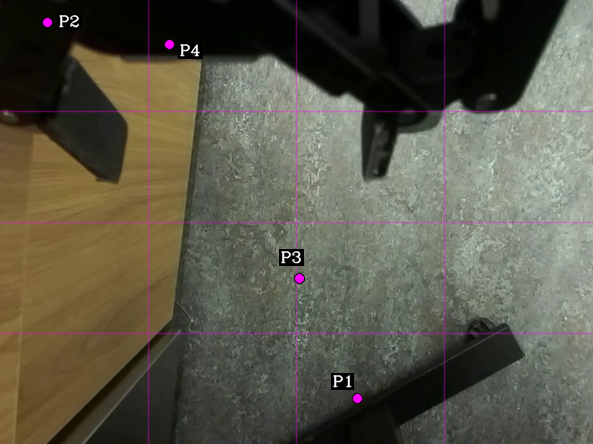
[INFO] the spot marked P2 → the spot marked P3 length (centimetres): 80.9
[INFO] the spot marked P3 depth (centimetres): 87.4
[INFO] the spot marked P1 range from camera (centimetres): 89.9
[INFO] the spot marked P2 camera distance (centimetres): 7.9
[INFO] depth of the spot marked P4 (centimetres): 9.5
